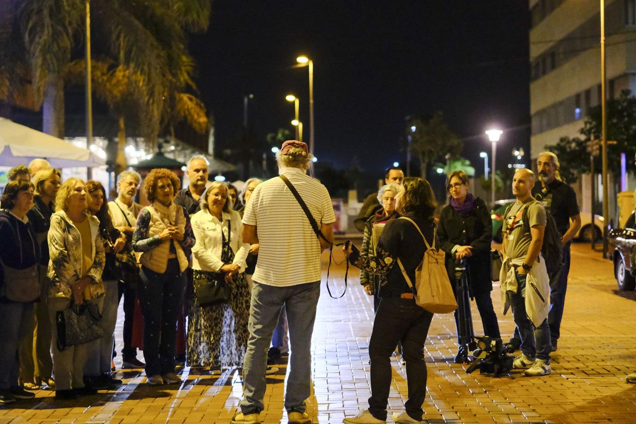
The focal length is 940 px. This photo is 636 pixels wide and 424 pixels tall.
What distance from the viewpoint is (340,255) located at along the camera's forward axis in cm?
2794

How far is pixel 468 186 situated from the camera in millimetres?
9811

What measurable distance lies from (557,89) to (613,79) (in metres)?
10.1

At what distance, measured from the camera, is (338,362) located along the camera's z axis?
9.47 m

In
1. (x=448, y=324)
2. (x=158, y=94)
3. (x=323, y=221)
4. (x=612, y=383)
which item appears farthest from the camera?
(x=158, y=94)

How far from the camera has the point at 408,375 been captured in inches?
263

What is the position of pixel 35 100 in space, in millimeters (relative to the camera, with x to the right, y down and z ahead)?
(-6420, -2531, 21009)

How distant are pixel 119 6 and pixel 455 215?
48.7 feet

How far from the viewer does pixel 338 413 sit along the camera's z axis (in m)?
7.25

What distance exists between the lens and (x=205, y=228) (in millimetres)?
8644

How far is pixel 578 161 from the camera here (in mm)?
36022

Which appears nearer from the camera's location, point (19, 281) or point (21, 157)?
point (19, 281)

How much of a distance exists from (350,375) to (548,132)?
5060 centimetres

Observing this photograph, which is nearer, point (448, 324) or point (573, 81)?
point (448, 324)

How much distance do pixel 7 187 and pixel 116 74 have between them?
22692 mm

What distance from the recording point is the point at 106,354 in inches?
334

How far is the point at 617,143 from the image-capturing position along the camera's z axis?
107 feet

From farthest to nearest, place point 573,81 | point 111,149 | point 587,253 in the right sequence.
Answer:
point 573,81
point 111,149
point 587,253

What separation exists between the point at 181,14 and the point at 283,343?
14.6 metres

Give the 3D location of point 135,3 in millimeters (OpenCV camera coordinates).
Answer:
(-4456, -5108, 22631)

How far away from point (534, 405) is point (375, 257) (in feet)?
5.98

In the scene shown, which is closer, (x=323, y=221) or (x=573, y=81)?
(x=323, y=221)

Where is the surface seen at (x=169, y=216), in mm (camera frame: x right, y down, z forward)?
(-1335, 44, 8388)
